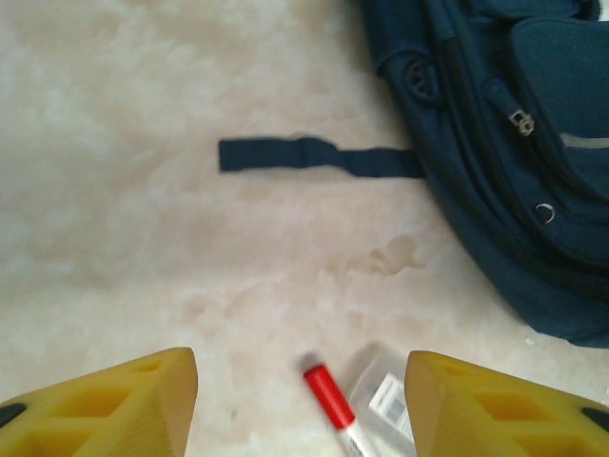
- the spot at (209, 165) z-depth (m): 0.26
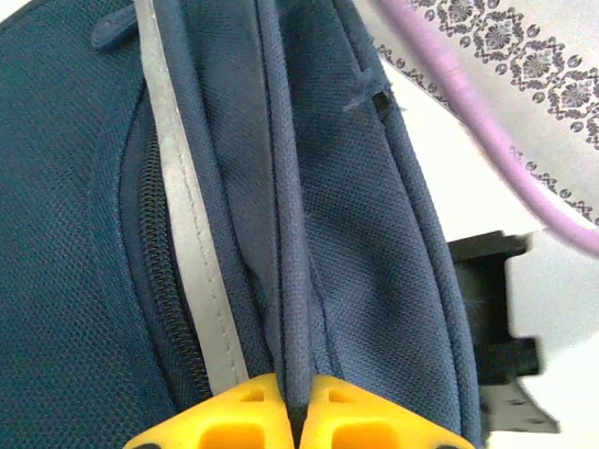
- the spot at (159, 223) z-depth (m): 0.13
